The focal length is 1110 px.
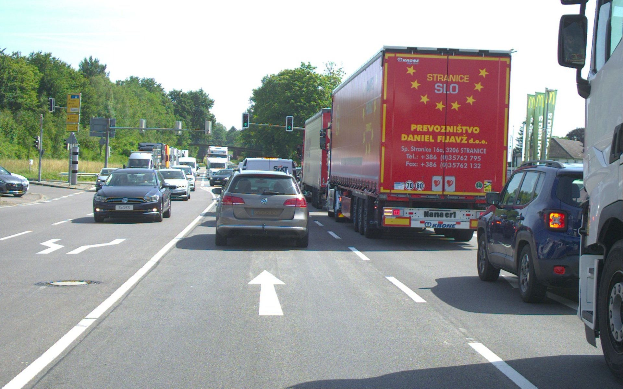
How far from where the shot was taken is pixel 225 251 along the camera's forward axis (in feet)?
64.3

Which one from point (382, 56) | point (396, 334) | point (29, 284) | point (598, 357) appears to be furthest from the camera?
point (382, 56)

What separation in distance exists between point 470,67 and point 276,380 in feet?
49.2

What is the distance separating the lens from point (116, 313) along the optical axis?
1131cm

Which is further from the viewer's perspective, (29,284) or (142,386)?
(29,284)

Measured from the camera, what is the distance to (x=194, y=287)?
45.2 feet

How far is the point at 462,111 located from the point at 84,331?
43.6 ft

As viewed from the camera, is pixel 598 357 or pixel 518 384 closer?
pixel 518 384

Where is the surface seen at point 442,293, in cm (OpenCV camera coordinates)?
(162, 125, 1357)

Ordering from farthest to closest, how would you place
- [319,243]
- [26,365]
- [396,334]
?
[319,243] → [396,334] → [26,365]

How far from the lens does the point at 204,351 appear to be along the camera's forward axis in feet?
29.7

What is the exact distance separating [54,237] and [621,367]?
16722mm

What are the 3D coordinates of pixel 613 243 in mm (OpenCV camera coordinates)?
(2266, 391, 8275)

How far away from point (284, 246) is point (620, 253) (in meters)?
12.8

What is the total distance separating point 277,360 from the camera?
8760 millimetres

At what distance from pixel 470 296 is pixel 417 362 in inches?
182

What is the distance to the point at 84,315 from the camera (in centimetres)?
1112

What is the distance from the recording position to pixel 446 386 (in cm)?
782

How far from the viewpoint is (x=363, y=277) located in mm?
15421

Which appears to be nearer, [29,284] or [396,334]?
[396,334]

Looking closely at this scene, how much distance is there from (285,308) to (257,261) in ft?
19.0

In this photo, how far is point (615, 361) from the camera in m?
8.80

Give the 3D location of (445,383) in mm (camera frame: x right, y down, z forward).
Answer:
(976, 1372, 7962)
